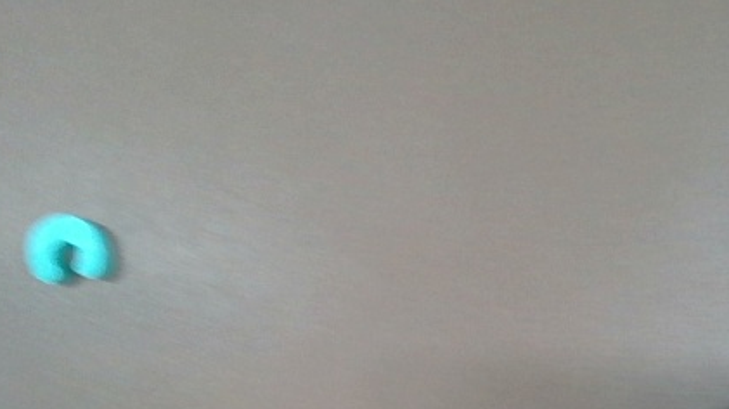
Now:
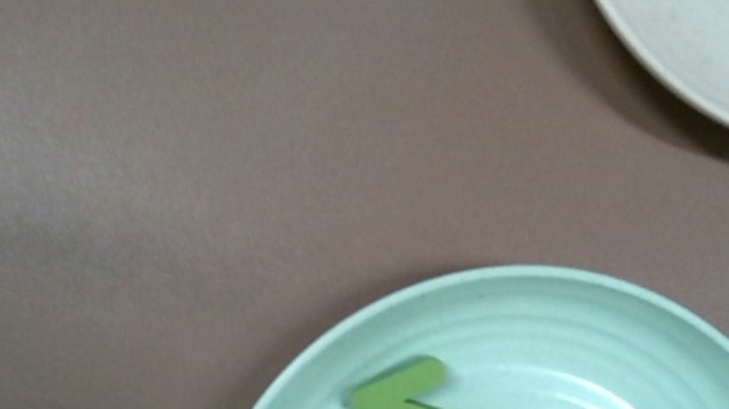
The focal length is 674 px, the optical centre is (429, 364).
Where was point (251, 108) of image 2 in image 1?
[609, 271]
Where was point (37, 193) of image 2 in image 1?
[431, 389]
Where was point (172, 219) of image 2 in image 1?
[556, 388]
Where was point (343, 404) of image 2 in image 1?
out of view
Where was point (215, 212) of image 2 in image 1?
[594, 373]
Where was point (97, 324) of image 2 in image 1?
out of view
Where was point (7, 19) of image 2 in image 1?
[378, 238]
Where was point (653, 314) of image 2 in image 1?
out of view
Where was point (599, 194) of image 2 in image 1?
out of view
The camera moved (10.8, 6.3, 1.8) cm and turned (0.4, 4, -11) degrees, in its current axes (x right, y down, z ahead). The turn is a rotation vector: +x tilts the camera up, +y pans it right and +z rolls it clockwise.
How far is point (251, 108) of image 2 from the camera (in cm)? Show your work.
In image 1: (609, 271)
Lens distortion: small
Without the rotation = (609, 271) rotated by (-0.4, -4, 11) degrees = (573, 308)
Parallax in x = 573 - 251 = 322 px
Pixels from centre = 573 - 429 = 144 px
Depth = (focal length × move right - pixels from centre × move ahead) / parallax = (674 × 10.8 - 144 × 1.8) / 322 = (7279.2 - 259.2) / 322 = 7020 / 322 = 21.8 cm
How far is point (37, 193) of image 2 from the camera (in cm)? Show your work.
In image 1: (431, 389)
Lens distortion: small
Without the rotation = (431, 389) rotated by (-0.4, -4, 11) degrees = (379, 389)
Parallax in x = 379 - 37 = 342 px
Pixels from centre = 379 - 429 = -50 px
Depth = (focal length × move right - pixels from centre × move ahead) / parallax = (674 × 10.8 - (-50) × 1.8) / 342 = (7279.2 - (-90)) / 342 = 7369.2 / 342 = 21.5 cm
